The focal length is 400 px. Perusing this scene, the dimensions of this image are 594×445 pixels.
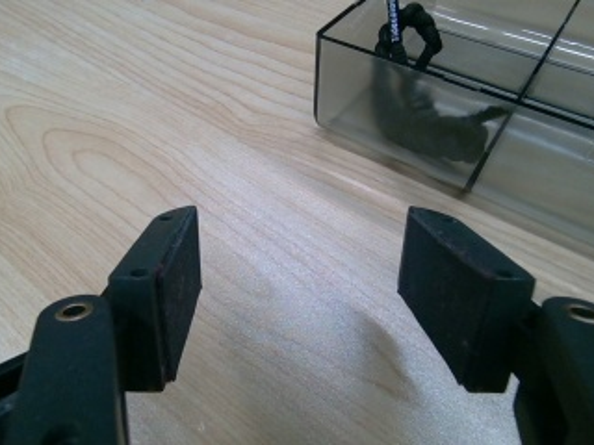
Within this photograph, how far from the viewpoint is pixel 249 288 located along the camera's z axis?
125mm

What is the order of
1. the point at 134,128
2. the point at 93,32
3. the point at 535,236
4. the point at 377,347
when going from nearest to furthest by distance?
the point at 377,347 → the point at 535,236 → the point at 134,128 → the point at 93,32

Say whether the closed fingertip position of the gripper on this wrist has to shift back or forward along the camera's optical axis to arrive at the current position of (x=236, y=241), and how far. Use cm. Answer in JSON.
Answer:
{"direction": "forward", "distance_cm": 2.2}

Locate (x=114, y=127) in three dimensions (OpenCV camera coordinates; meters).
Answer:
(-0.079, -0.041, 0.169)

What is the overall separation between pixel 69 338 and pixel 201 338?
62mm

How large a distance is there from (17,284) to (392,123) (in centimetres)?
13.6

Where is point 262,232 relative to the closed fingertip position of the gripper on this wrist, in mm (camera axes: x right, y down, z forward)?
(-13, -3, 24)

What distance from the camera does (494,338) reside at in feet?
0.238

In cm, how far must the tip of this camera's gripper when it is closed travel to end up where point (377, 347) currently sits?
3.6

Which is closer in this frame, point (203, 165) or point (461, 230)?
point (461, 230)

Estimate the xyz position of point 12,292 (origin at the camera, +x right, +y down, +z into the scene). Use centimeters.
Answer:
(-9.0, 2.2, 12.1)

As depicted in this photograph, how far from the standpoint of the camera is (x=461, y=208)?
0.478 ft

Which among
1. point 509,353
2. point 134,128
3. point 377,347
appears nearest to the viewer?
point 509,353

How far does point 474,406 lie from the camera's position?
0.348ft

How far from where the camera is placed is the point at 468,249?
0.258ft

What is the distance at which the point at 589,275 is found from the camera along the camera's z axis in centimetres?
13.0

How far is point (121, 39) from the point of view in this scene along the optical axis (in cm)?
21.2

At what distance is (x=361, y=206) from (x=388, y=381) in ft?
0.196

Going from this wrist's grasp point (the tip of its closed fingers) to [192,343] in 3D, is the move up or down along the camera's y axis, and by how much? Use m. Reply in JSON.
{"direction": "down", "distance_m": 0.028}

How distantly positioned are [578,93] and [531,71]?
2.2 centimetres

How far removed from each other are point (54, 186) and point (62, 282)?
4.5 cm

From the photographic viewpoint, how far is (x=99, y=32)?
21.7 centimetres

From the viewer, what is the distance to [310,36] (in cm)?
21.5

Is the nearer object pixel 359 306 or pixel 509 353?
pixel 509 353

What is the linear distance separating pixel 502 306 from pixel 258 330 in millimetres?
67

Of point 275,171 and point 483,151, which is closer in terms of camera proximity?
point 483,151

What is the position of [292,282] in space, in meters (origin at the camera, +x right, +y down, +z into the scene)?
(-0.002, 0.019, 0.126)
